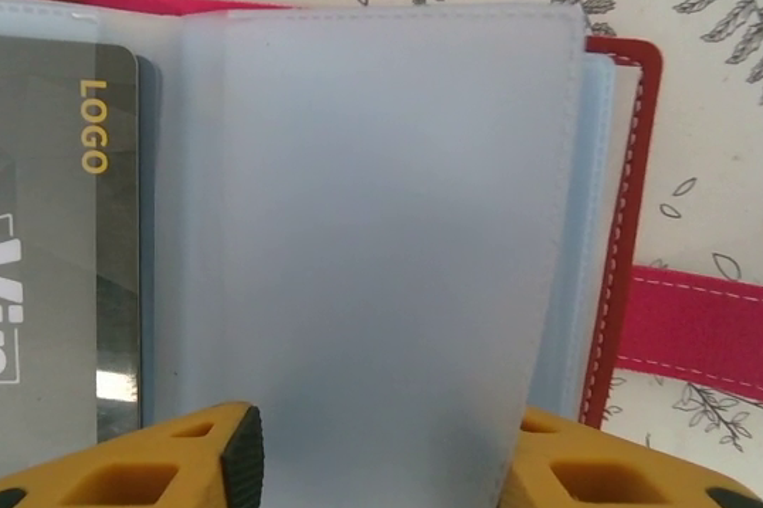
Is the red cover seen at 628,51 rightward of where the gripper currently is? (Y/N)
Y
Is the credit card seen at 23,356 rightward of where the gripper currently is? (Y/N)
N
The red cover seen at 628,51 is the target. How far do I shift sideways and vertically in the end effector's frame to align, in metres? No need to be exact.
0.05 m right / 0.06 m up
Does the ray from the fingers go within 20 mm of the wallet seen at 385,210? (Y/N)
N
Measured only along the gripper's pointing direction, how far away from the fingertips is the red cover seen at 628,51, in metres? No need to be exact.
0.04 m
